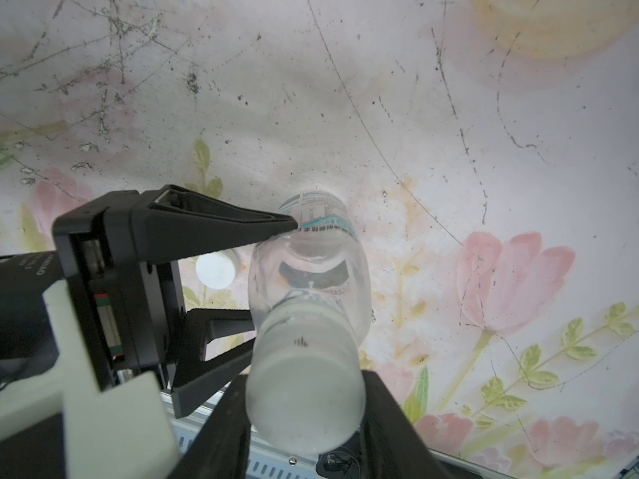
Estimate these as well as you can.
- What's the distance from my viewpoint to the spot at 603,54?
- About 0.208 m.
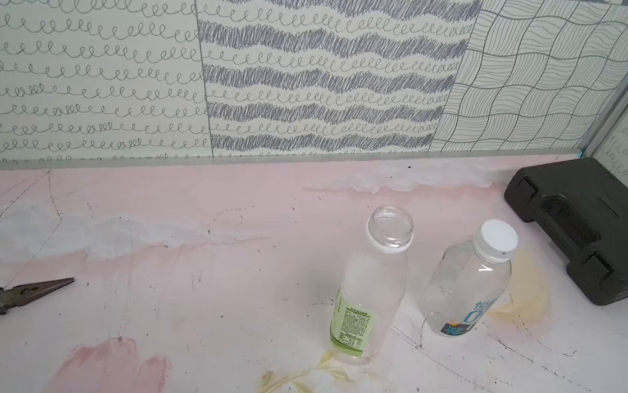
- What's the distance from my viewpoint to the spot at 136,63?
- About 0.566 m.
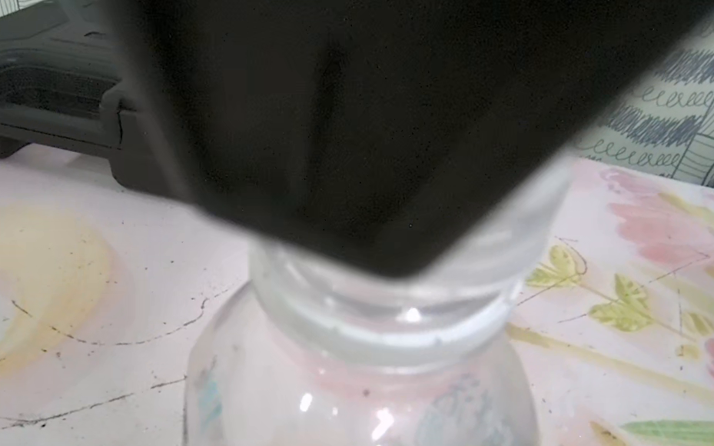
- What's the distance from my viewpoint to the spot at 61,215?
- About 0.331 m.
